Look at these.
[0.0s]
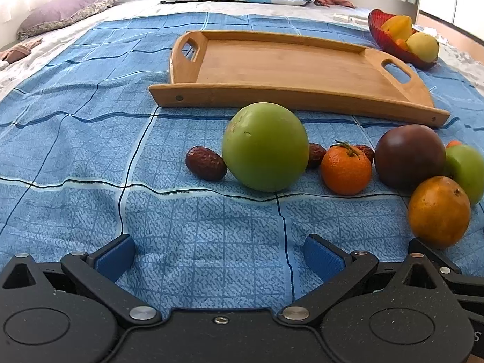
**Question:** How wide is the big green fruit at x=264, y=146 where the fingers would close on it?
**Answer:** 5.8 cm

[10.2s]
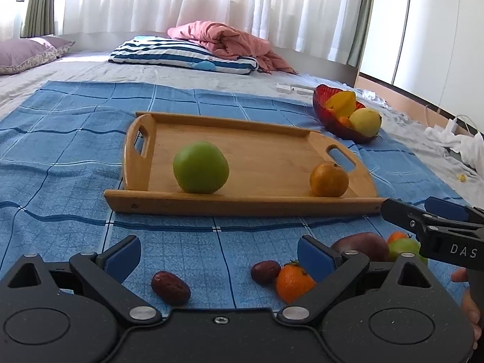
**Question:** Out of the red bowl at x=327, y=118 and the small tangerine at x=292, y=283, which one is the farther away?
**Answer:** The red bowl

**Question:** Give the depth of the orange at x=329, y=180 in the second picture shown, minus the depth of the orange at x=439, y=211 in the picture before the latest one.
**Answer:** 18.5 cm

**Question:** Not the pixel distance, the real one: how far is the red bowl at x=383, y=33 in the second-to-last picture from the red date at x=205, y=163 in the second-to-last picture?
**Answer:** 58.0 cm

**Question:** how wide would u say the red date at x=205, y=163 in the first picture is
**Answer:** 2.2 cm

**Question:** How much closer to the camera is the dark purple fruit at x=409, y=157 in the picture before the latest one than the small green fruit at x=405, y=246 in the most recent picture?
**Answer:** 5.0 cm

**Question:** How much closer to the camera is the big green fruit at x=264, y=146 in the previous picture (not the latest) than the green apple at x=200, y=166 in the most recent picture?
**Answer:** 11.1 cm

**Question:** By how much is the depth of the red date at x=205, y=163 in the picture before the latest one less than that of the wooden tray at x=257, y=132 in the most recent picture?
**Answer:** 31.3 cm

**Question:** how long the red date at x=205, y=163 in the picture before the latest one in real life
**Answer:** 3.2 cm

